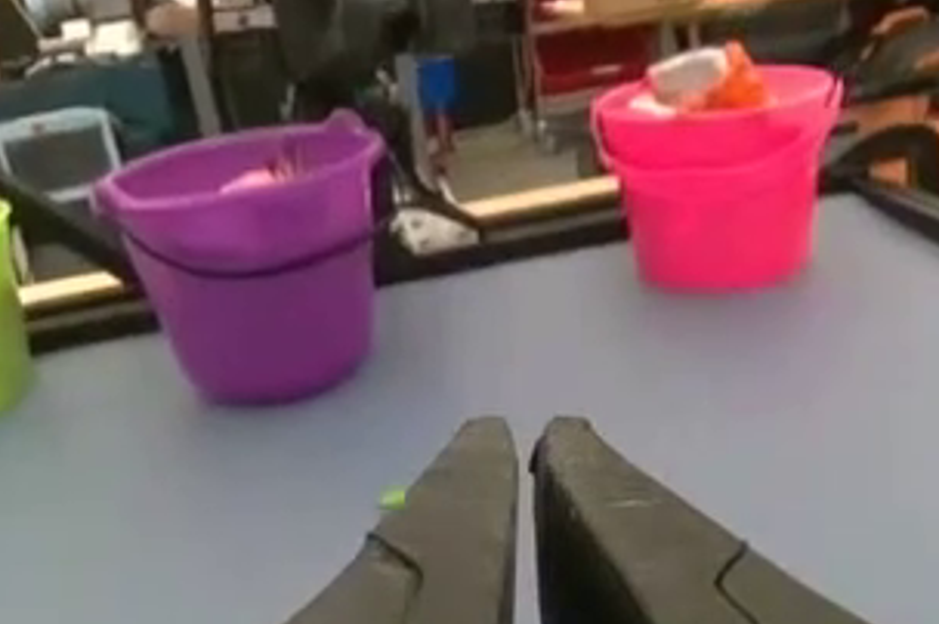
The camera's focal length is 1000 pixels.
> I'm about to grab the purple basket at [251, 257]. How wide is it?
12.8 centimeters
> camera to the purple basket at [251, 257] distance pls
51.5 centimeters
